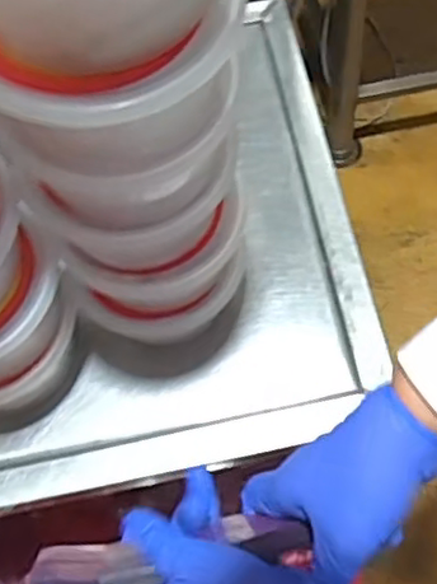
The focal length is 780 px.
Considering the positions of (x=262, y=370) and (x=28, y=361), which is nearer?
(x=28, y=361)

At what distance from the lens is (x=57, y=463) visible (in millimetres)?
546

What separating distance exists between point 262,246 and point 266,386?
0.111 metres

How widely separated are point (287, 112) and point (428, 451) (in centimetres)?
36.0

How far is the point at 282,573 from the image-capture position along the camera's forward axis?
1.356 feet

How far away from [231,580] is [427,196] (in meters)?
1.238

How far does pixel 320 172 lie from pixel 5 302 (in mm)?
291

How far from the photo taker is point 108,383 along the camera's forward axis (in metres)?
0.570

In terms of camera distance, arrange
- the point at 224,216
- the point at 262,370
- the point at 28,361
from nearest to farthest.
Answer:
the point at 224,216
the point at 28,361
the point at 262,370

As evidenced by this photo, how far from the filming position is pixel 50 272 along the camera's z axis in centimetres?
45.7

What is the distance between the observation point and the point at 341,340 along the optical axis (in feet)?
1.861

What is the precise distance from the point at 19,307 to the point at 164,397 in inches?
5.77

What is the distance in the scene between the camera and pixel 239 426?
550mm

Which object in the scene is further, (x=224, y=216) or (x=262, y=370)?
(x=262, y=370)

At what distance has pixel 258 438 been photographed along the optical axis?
0.546 m

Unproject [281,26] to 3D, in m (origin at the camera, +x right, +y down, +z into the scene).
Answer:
(0.058, -0.245, 0.701)

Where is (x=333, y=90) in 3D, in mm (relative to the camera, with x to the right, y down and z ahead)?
(230, -402, 1528)

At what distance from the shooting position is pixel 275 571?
0.414 m

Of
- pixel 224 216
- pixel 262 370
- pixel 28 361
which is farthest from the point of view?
pixel 262 370

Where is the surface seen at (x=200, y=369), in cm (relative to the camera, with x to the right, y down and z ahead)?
(-1.2, 5.4, 57.1)

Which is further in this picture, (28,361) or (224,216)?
(28,361)

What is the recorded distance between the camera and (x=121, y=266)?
18.14 inches

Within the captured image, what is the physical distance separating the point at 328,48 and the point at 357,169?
25.0cm
